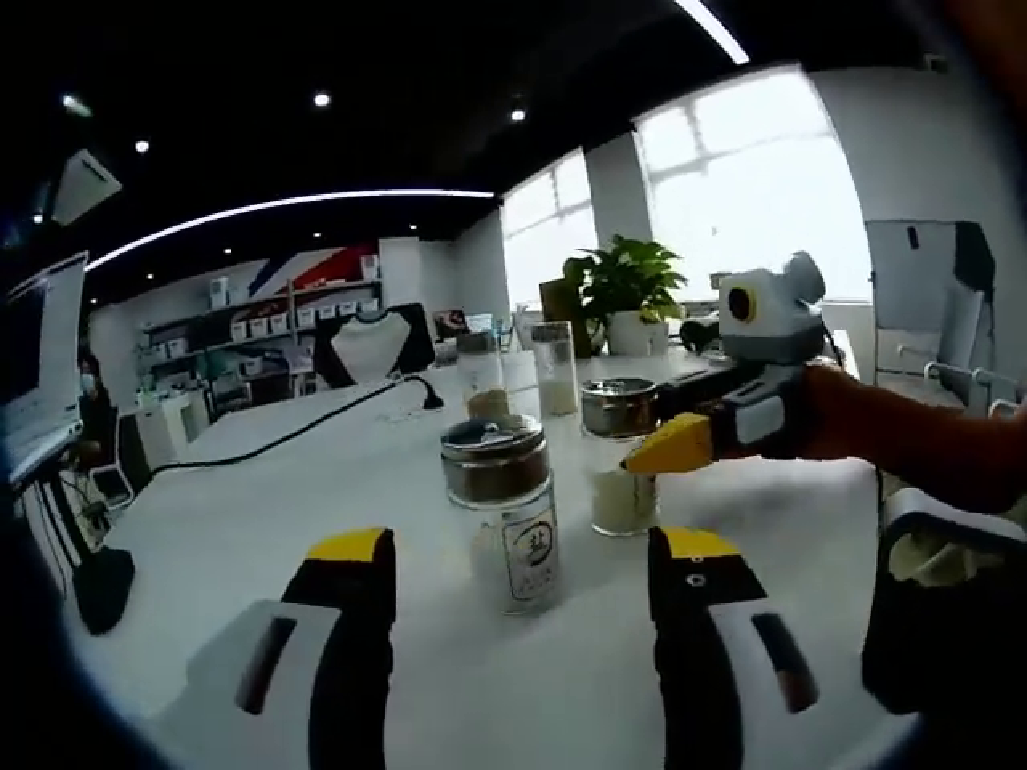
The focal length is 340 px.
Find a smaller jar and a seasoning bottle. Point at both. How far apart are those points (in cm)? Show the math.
Smaller jar: pixel (478, 364), depth ~ 38.1 cm
Seasoning bottle: pixel (498, 472), depth ~ 11.7 cm
Gap in the image plane ~ 6.8 cm
Depth gap = 38.1 - 11.7 = 26.4 cm
Distance = sqrt(gap in the image plane**2 + depth gap**2) = sqrt(6.8**2 + 26.4**2) = 27.3 cm
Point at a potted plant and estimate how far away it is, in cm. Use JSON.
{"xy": [626, 281], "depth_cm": 92.4}
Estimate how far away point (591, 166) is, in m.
2.74
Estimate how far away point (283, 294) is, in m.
3.87
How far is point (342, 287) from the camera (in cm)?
433.2
